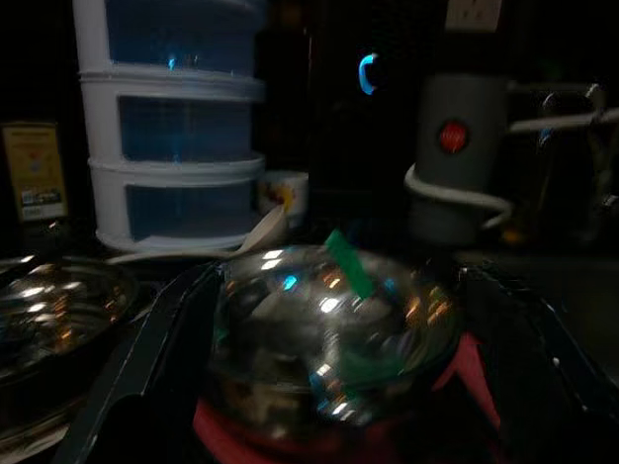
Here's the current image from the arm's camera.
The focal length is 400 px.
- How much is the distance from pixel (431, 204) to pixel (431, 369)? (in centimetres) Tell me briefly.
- Approximately 44 cm.
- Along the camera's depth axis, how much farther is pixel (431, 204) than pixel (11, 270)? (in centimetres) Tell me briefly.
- Approximately 30 cm.
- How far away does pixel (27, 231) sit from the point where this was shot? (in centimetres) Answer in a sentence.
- It's about 59 cm away.
